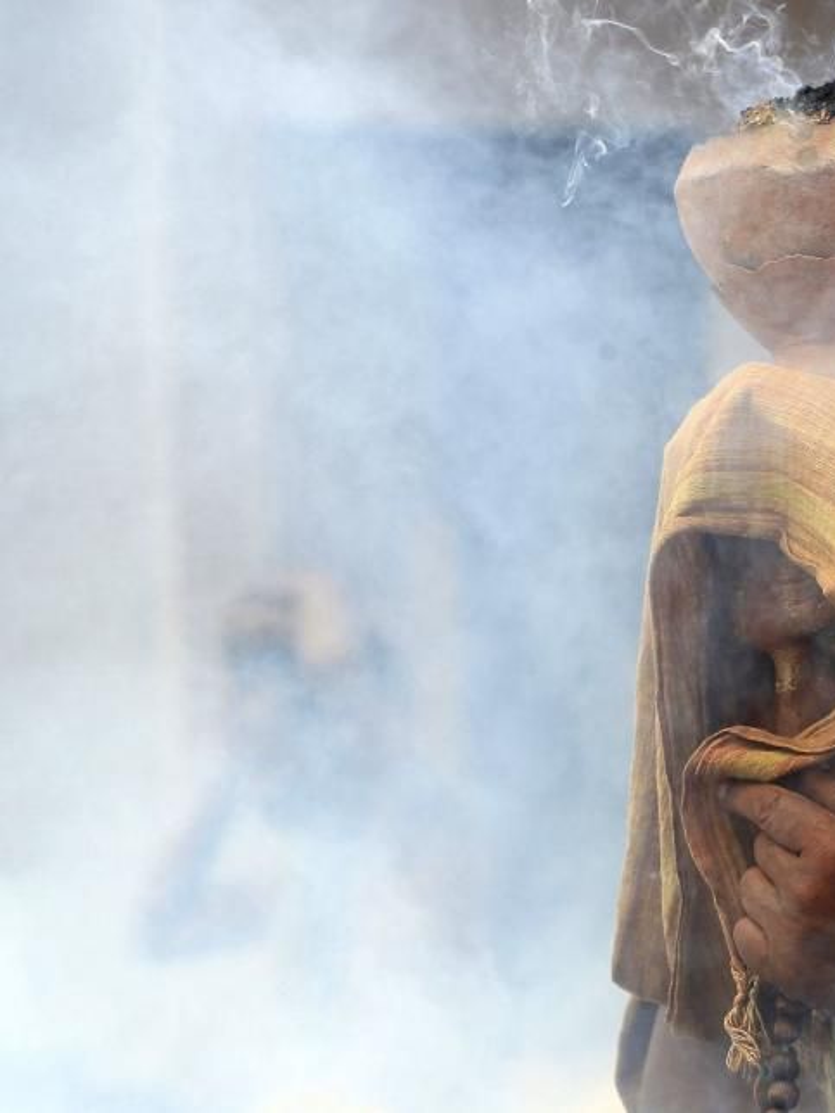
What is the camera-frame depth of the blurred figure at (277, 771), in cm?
431.3
